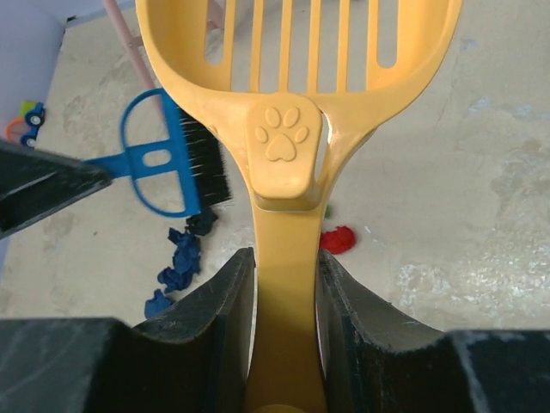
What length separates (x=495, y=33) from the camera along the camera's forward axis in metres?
0.361

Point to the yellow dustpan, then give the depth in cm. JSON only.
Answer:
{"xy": [284, 146], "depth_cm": 9.7}

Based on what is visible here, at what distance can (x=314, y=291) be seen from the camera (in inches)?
4.49

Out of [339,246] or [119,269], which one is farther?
[119,269]

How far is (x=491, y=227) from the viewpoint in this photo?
1.065 feet

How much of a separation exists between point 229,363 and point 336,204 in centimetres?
33.6

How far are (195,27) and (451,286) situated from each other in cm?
30.4

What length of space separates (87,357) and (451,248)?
35.5cm

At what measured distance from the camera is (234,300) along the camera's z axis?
92mm

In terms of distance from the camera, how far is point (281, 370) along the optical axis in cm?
11.3

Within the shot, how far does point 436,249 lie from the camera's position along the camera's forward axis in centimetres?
34.4

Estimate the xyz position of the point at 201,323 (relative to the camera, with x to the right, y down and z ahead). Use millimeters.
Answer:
(-15, 24, 77)

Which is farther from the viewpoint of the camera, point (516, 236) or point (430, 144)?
point (430, 144)

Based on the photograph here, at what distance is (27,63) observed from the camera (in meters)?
0.787

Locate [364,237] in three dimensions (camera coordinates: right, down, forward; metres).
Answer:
(0.092, 0.032, 0.380)

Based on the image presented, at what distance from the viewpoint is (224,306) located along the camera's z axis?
88 millimetres

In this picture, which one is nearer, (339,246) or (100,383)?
(100,383)

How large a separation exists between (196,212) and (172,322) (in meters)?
0.252
